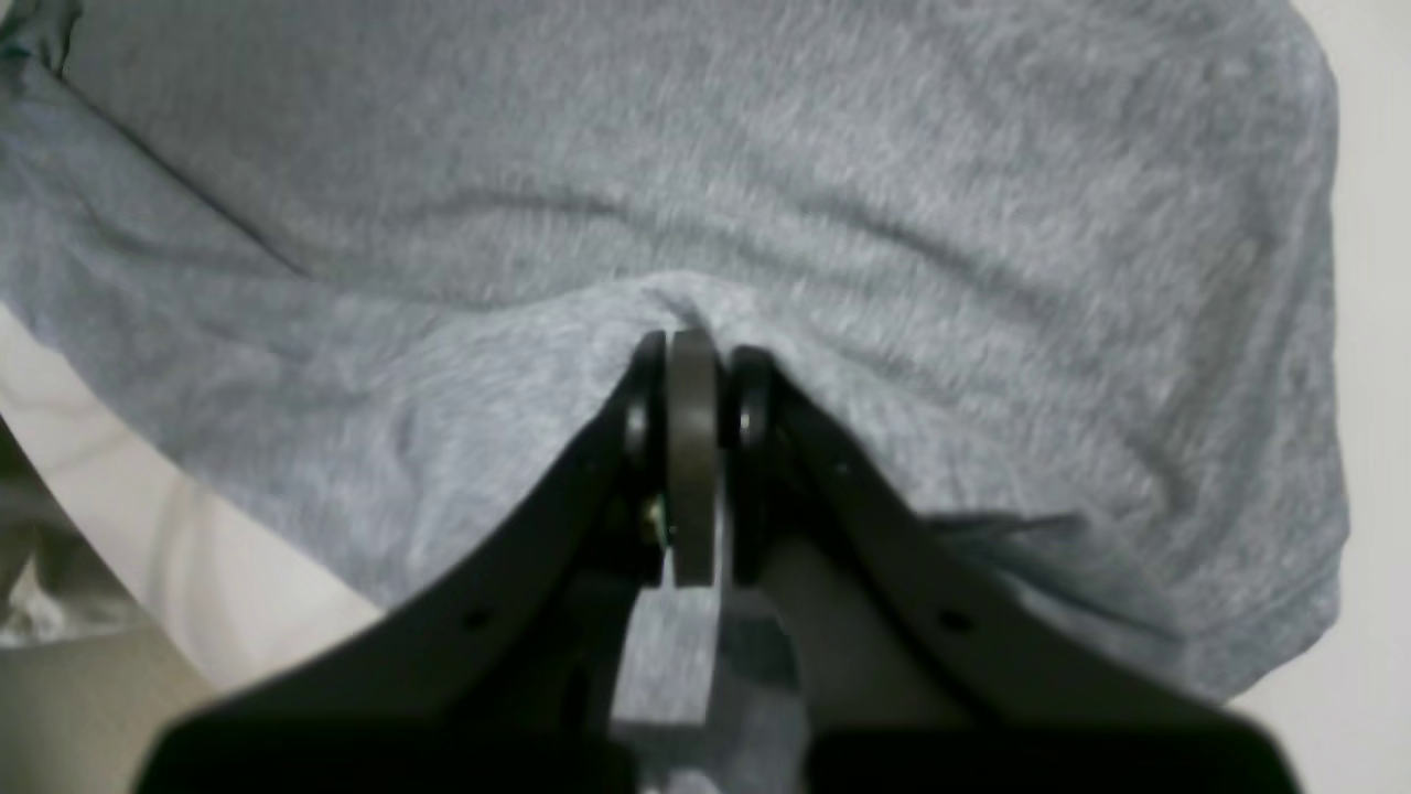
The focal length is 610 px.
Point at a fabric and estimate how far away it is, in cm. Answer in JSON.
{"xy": [369, 207], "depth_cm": 23.8}
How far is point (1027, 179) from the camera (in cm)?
18.7
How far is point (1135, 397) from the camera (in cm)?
17.3
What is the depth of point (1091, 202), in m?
0.183
